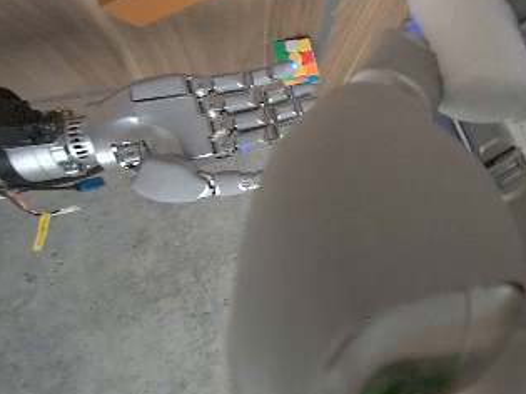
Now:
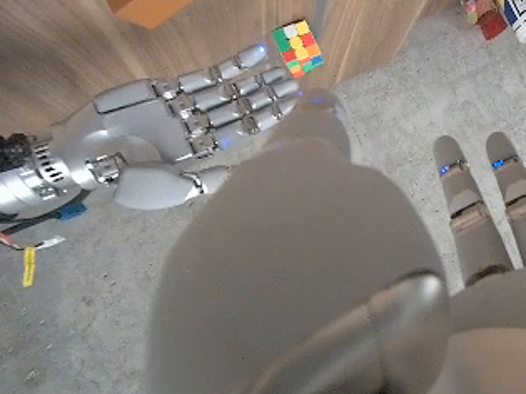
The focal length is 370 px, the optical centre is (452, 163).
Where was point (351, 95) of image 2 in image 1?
hidden
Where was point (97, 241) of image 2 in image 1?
[54, 216]
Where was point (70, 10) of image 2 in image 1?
out of view
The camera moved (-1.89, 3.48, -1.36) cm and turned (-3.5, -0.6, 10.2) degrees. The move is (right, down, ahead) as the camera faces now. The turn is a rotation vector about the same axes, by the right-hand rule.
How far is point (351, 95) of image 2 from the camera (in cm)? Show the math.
In image 1: hidden, so can't triangulate
Depth by eye: about 94.8 cm
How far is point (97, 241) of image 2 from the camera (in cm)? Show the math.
In image 1: (54, 216)
Lens distortion: small, but non-square pixels can throw off triangulation
Depth by eye: about 65.6 cm
